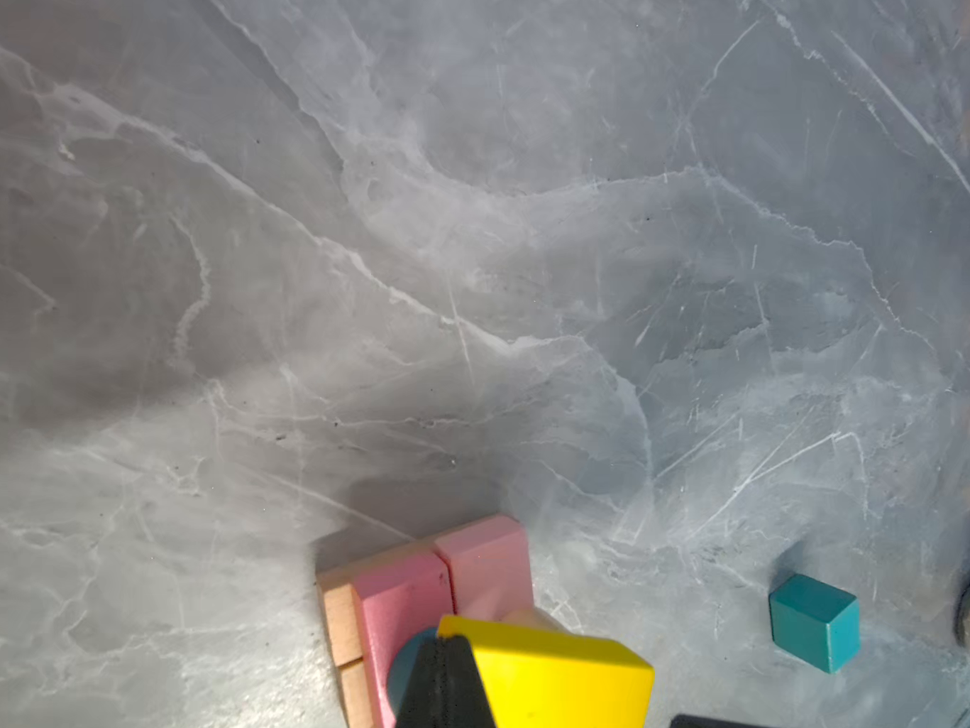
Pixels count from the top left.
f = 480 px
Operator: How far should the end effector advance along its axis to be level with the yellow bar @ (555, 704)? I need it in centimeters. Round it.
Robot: 1 centimeter.
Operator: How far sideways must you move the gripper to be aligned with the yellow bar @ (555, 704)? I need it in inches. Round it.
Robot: 1 inch right.
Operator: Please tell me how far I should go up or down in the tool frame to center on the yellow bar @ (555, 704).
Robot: It's 2.6 cm down.
